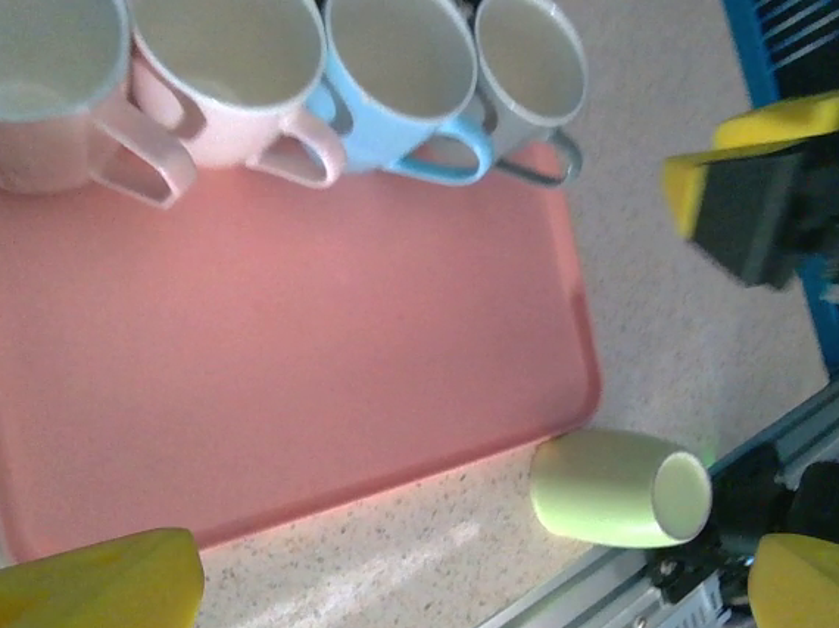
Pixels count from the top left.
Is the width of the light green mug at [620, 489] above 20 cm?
No
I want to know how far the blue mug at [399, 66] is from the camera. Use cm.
Approximately 30.3 cm.
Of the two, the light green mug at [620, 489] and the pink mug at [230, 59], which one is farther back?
The light green mug is more distant.
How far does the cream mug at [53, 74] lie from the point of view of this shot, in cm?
Around 20.4 cm.
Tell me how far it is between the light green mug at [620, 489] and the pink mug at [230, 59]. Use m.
Best guess: 0.314 m.
